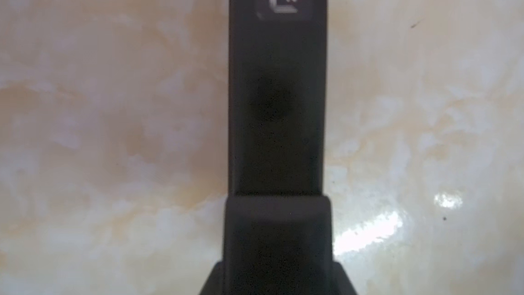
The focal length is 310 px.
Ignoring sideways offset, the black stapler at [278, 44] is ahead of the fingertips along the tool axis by 1.0 cm.
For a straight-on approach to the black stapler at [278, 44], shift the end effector 0.1 cm right and 6.7 cm up.
